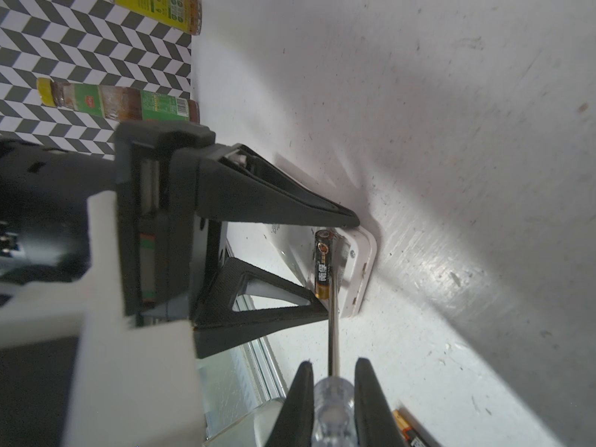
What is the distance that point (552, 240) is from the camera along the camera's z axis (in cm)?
6.9

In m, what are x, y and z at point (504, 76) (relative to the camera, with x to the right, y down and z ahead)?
(0.070, -0.047, 0.079)

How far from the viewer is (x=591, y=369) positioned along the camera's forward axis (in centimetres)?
6.2

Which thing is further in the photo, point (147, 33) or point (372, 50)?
point (147, 33)

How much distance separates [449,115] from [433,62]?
23mm

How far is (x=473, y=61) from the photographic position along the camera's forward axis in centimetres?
8.7

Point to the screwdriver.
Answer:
(334, 332)

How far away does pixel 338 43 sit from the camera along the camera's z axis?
0.151 meters

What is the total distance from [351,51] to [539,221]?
4.85 inches

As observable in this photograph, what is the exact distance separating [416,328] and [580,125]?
0.093 meters

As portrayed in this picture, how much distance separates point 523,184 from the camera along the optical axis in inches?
2.96

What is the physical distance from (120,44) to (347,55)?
572mm

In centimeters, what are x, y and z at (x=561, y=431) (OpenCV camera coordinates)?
(8.6, 6.4, 6.8)

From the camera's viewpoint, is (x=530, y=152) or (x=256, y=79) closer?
(x=530, y=152)

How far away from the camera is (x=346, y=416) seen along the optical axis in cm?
7.7

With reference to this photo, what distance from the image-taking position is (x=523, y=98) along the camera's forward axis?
2.93 inches

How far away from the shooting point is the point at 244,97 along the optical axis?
288 millimetres

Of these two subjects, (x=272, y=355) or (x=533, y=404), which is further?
(x=272, y=355)
